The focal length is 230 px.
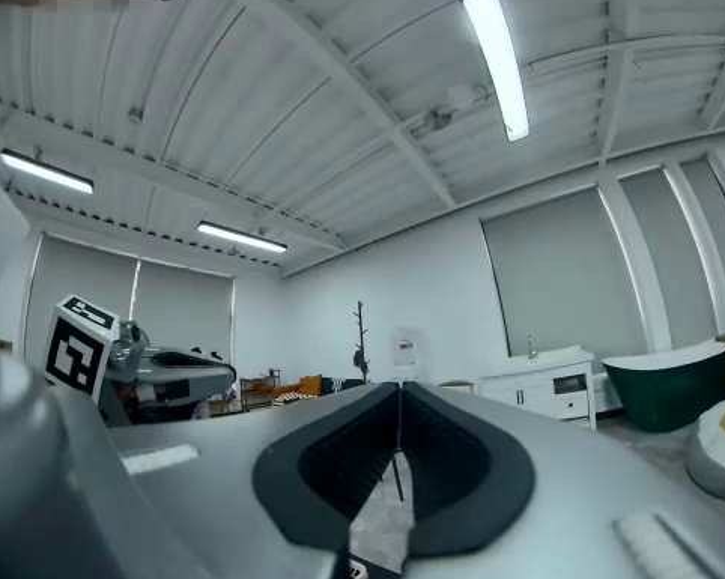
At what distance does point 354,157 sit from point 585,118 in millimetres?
2452

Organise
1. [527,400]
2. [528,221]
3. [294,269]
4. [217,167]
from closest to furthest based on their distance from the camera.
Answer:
1. [527,400]
2. [217,167]
3. [528,221]
4. [294,269]

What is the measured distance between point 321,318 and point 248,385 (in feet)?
6.151

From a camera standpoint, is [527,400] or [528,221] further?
[528,221]

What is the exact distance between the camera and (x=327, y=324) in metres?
4.077

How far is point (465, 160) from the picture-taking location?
2072 mm

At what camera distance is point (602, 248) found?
1.704 m

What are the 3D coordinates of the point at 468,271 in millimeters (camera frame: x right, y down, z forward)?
(1338, -220, 2675)

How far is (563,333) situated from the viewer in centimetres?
193.4

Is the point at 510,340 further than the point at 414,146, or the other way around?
the point at 510,340

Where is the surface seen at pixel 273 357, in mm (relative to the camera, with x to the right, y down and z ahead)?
(-1834, 1380, 4538)

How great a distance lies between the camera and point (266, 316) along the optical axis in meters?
4.625

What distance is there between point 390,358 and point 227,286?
3390mm

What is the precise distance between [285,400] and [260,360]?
1.131m

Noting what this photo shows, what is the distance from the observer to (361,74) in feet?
4.002

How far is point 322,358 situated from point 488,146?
402.0 cm

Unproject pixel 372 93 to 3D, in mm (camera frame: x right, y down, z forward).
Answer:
(26, -1368, 1284)

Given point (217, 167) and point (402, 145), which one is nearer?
point (402, 145)

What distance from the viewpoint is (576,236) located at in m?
1.902

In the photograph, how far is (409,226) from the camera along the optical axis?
3025mm

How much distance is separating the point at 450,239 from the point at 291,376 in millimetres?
4032

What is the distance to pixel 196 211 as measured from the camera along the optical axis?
2.727 metres

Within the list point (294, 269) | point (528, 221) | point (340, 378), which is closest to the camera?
point (528, 221)
